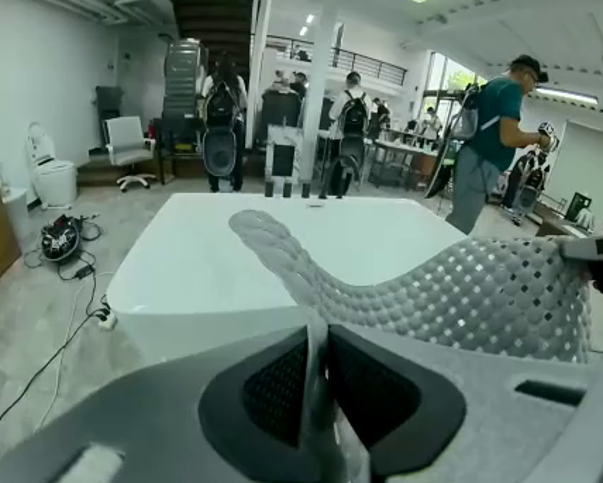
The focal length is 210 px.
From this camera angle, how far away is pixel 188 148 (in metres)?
2.663

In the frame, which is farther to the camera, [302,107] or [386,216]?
[302,107]

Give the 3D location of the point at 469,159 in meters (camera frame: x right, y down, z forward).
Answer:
(0.951, -0.455, 0.917)

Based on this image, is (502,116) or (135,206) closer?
(502,116)

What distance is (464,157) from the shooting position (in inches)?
37.22

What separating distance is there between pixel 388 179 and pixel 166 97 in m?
3.881

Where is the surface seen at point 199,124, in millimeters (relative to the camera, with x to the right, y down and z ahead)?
(-1317, -1436, 2309)

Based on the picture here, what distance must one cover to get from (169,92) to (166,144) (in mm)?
766

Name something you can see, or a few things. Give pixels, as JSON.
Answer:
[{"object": "tub", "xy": [202, 268]}, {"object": "mat", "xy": [469, 296]}]

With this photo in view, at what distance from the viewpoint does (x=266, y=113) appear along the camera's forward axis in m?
2.796

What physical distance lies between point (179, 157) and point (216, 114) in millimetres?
1299

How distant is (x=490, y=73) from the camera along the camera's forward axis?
2330 millimetres

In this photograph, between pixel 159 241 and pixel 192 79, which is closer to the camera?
pixel 159 241

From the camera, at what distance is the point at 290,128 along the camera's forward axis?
2420mm

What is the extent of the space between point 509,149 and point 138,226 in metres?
2.775

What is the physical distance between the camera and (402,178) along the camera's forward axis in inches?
143.61

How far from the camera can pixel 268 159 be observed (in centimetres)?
256.9

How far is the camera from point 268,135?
2.413m
